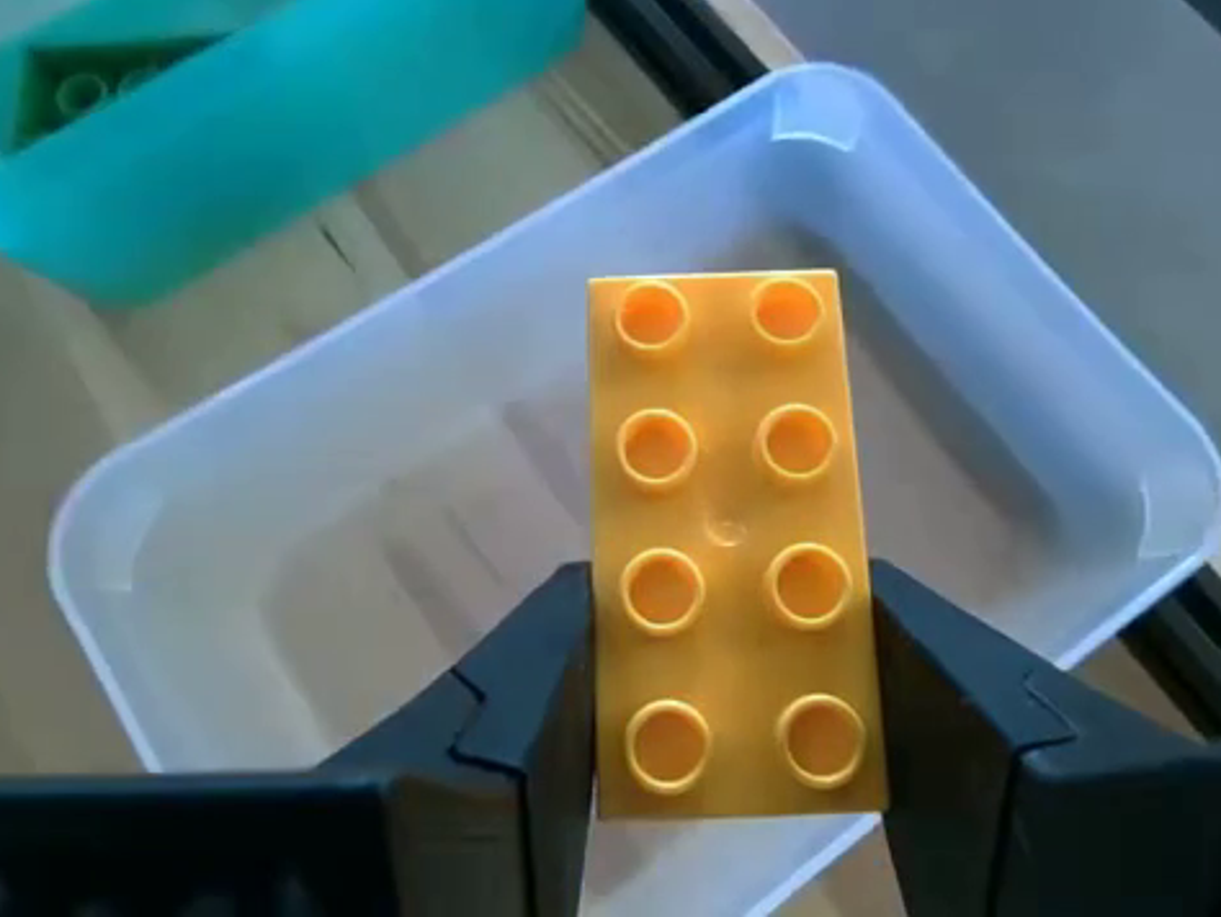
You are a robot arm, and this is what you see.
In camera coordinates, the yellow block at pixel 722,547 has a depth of 9.2 cm.
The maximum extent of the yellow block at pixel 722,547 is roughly 6.2 cm.
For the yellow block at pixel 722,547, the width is 3.0 cm.
